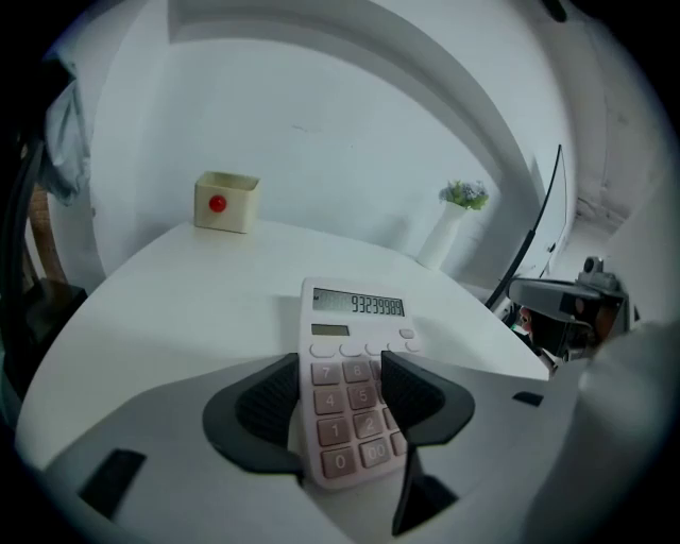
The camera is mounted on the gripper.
Depth of the calculator @ (342,398) from the viewer?
Options: 5.0 cm | 9.2 cm
Answer:
9.2 cm
Which one is closer to the lens, the point at (244,253) or the point at (228,295), in this image?
Options: the point at (244,253) | the point at (228,295)
Answer:
the point at (228,295)
Looking at this photo, what's the depth of the point at (356,217)?
Options: 108.5 cm | 58.1 cm
Answer:
58.1 cm
The point at (305,245) closer than 50 cm to the lens?
Options: No | Yes
Answer:
Yes
What is the true 3D distance from the point at (407,148) to the calculator @ (342,398)?
Options: 19.1 cm | 36.8 cm | 71.1 cm
Answer:
71.1 cm
